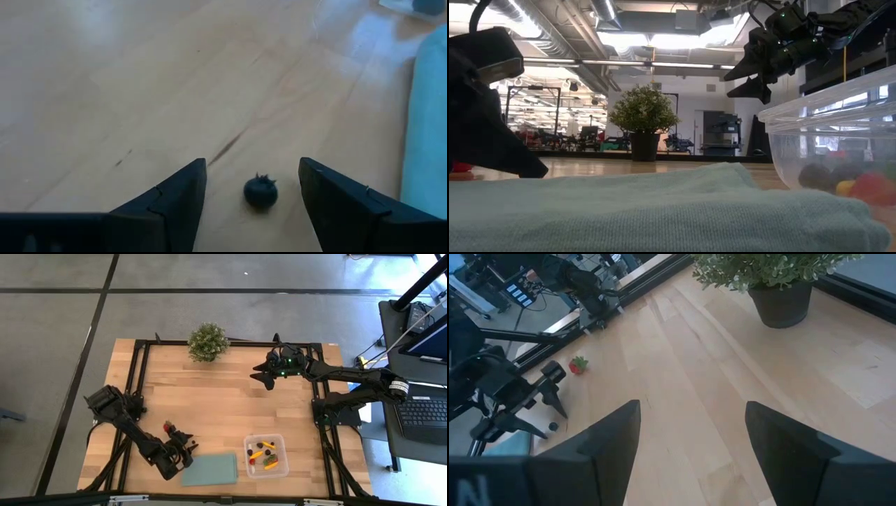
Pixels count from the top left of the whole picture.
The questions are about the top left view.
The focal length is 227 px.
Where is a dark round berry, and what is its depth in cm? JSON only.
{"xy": [260, 191], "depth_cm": 11.5}
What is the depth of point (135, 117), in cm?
14.4
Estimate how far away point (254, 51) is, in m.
0.192
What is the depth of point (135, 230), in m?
0.047
